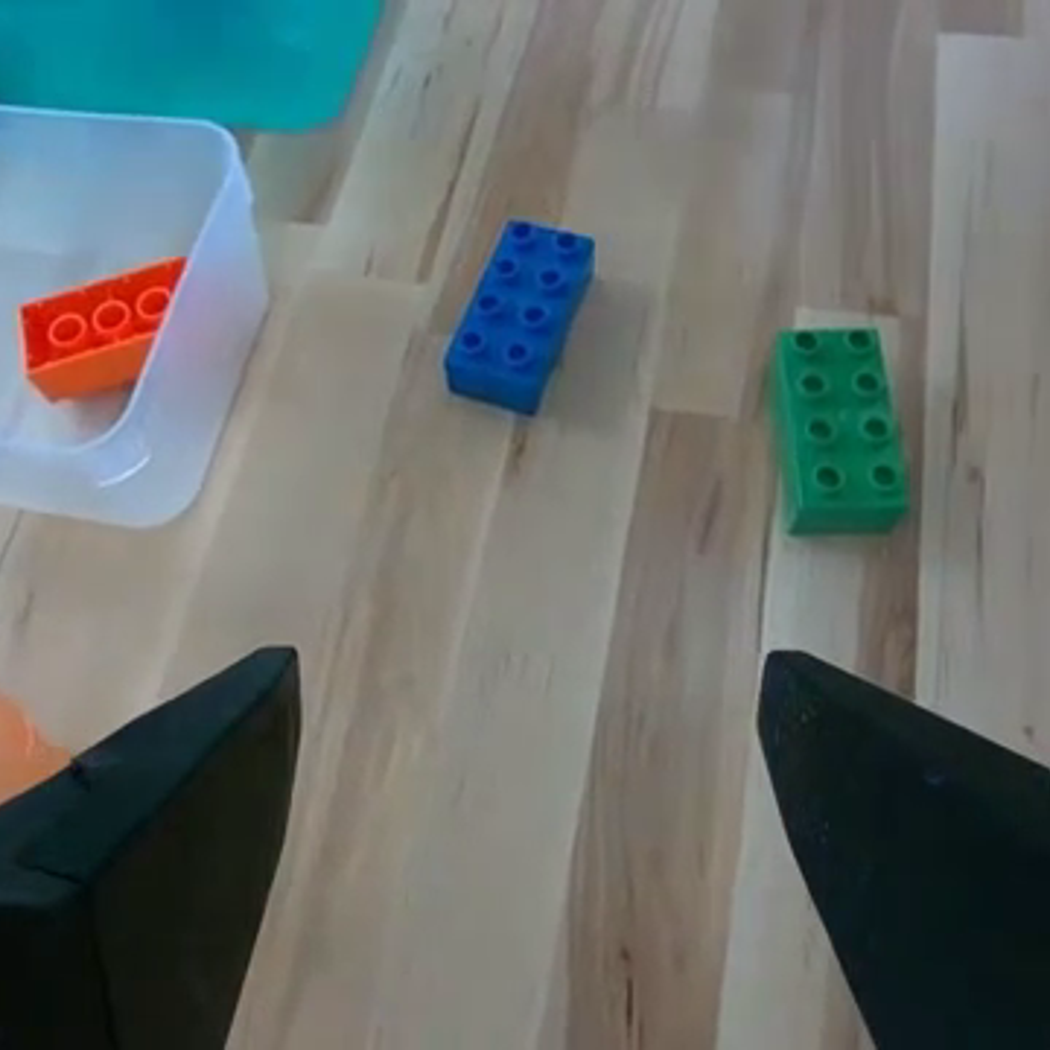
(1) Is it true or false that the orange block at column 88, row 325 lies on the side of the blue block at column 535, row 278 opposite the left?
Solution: false
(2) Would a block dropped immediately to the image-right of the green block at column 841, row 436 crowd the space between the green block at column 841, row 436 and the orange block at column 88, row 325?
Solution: no
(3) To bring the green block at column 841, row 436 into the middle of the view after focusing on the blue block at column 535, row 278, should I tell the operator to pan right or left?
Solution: right
